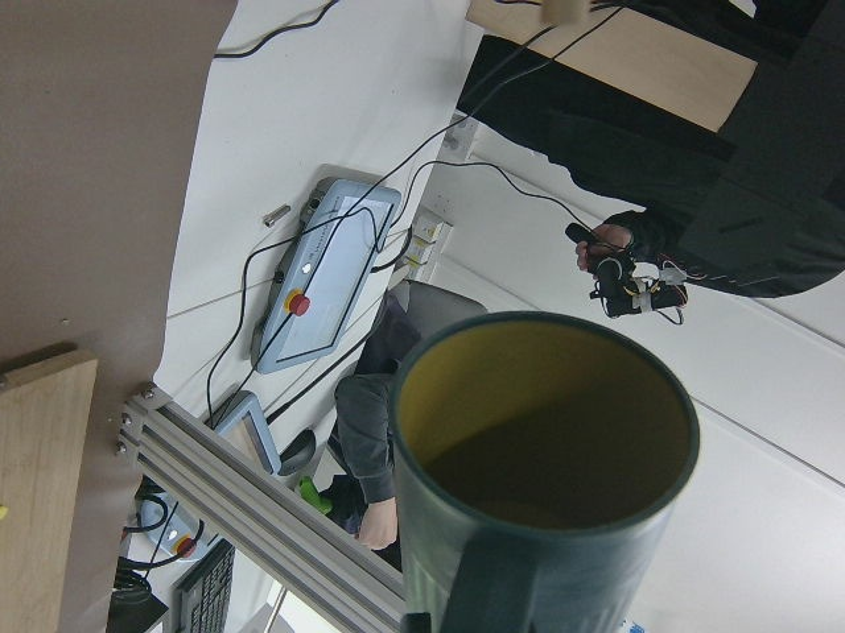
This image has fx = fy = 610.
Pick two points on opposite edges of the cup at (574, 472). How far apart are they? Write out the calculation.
Real size ≈ 6.7 cm
Endpoints: (395, 472), (691, 472)
Size in pixels = 691 − 395 = 296 px
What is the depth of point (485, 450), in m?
0.202
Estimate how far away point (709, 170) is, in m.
1.150
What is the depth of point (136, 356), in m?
0.488
